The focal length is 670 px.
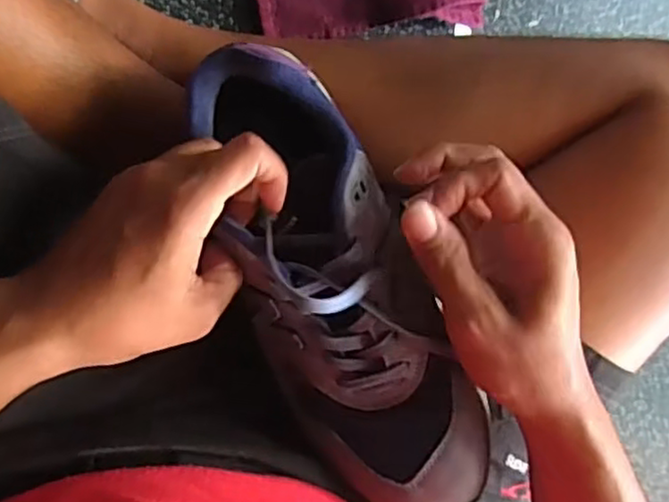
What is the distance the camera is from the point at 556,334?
333 millimetres

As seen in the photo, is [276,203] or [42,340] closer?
[42,340]

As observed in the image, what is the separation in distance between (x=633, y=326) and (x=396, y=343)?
0.172 m

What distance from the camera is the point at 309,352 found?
374mm

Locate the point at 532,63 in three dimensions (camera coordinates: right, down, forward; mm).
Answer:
(125, -122, 441)

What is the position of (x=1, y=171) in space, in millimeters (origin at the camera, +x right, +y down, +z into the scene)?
(-171, -41, 326)

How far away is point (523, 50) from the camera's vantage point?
0.446m

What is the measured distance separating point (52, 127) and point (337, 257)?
0.182 m

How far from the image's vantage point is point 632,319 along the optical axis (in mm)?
445

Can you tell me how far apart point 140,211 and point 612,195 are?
28.5 cm

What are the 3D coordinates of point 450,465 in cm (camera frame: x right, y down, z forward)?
(5.7, 10.8, 36.6)

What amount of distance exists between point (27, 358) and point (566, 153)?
0.332 metres

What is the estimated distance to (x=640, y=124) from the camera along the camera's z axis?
42.1 centimetres

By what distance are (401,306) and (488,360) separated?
0.176 feet

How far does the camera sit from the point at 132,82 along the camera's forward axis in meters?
0.397

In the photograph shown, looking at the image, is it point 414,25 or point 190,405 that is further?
point 414,25

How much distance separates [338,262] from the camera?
1.145 ft

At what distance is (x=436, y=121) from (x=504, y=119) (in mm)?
41

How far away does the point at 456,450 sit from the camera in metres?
0.367

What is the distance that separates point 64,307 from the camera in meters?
0.295

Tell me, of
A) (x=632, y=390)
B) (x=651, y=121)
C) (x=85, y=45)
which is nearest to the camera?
(x=85, y=45)

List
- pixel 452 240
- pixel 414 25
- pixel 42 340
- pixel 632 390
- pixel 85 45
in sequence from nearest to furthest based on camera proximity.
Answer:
pixel 42 340, pixel 452 240, pixel 85 45, pixel 414 25, pixel 632 390

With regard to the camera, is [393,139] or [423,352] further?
[393,139]
